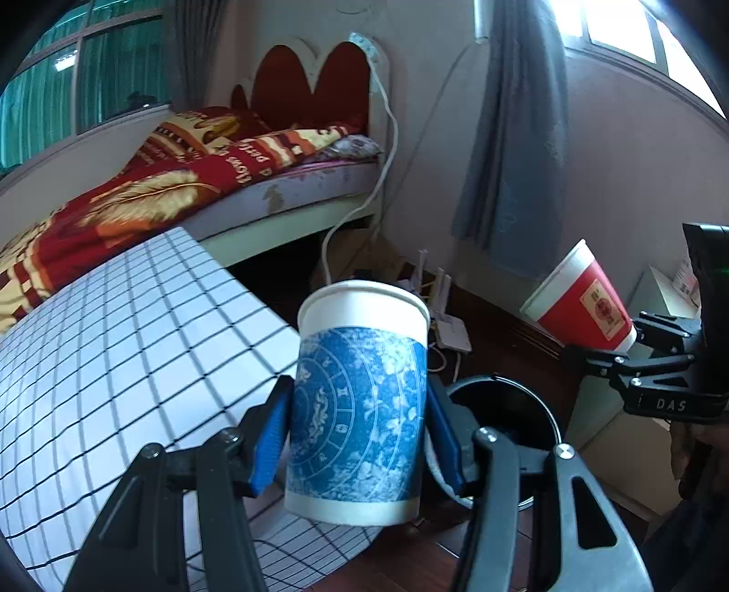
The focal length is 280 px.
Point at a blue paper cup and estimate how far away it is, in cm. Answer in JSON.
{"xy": [355, 463], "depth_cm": 7.7}
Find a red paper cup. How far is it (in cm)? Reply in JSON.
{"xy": [578, 305], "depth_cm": 13.9}
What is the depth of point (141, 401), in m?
0.17
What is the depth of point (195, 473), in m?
0.06
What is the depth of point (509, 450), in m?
0.06
